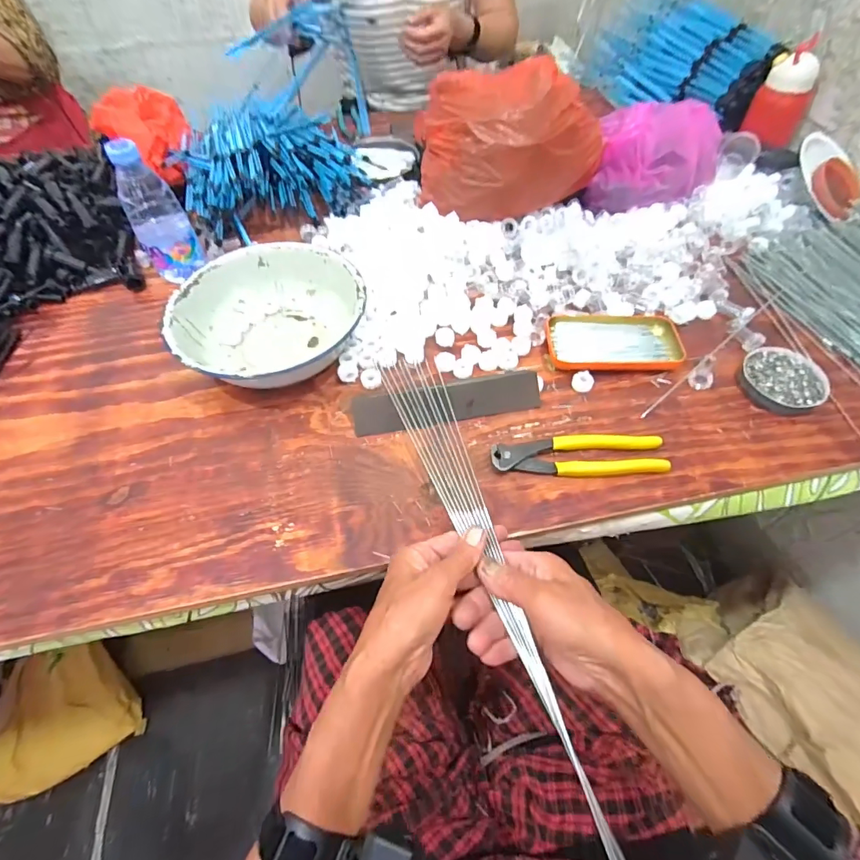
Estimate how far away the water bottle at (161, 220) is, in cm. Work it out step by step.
Edge pixels: (117, 138), (187, 278)
Physical size across the line of sight ≈ 19.3 cm
Size in pixels = sqrt((187 - 117)^2 + (278 - 138)^2) = 157 px
Focal length ≈ 460 px
Distance from the camera = focal length * physical size / size in pixels = 460 * 19.3 / 157 = 56.5 cm
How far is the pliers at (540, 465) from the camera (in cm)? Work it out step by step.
Edge pixels: (490, 459), (666, 459)
Physical size across the line of sight ≈ 17.1 cm
Size in pixels = 666 - 490 = 176 px
Distance from the camera = focal length * physical size / size in pixels = 460 * 17.1 / 176 = 44.7 cm
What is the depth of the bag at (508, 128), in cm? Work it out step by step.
Edge pixels: (414, 138), (602, 138)
Physical size across the line of sight ≈ 24.3 cm
Size in pixels = 602 - 414 = 188 px
Distance from the camera = focal length * physical size / size in pixels = 460 * 24.3 / 188 = 59.5 cm
